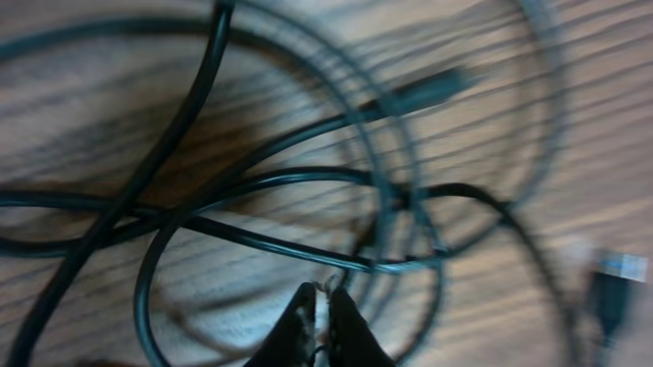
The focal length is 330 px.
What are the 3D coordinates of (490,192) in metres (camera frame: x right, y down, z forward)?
(0.069, 0.003, 0.139)

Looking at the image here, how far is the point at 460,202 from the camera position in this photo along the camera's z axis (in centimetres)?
13.6

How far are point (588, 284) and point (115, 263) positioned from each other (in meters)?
0.214

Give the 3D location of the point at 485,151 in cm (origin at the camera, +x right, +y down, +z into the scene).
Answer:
(6.4, -1.3, 13.4)

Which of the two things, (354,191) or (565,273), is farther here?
(565,273)

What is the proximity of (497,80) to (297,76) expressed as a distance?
0.257 feet

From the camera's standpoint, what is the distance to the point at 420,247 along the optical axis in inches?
5.38

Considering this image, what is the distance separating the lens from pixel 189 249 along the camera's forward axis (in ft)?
0.371

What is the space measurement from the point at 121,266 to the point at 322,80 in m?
0.091

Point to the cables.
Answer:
[189,112]

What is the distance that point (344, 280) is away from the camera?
131mm

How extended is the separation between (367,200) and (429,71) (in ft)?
0.170

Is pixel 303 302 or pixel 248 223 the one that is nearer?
pixel 303 302

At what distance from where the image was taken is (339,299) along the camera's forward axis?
81 millimetres

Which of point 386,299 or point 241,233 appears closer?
point 241,233

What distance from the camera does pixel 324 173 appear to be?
0.118m

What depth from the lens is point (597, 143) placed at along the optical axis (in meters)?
0.148

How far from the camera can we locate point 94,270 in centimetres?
10.7
